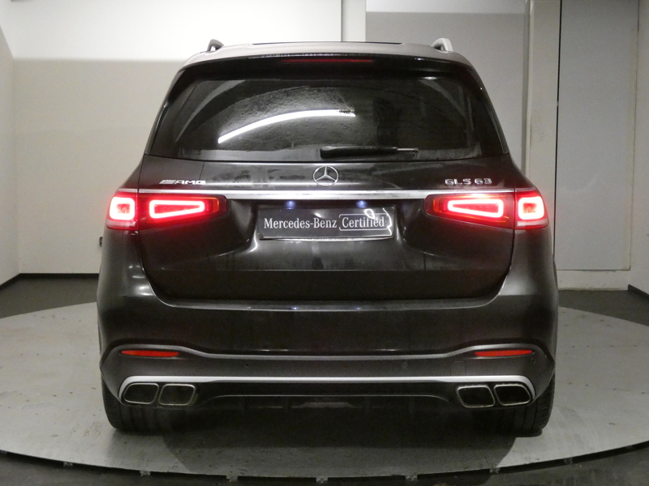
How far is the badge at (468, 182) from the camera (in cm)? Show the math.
Opposite edges: (444, 181), (492, 181)
Physical size ~ 18.1 cm
Apparent size = 492 - 444 = 48 px
Focal length ~ 1140 px
Depth = focal length * physical size / apparent size = 1140 * 18.1 / 48 = 429.9 cm
